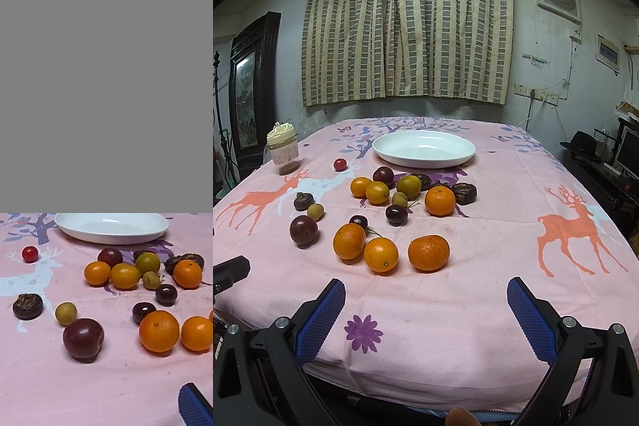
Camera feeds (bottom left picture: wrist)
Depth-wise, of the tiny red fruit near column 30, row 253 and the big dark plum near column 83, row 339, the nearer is the big dark plum.
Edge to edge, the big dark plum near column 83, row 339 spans 4cm.
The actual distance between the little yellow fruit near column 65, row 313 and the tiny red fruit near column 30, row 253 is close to 18cm.
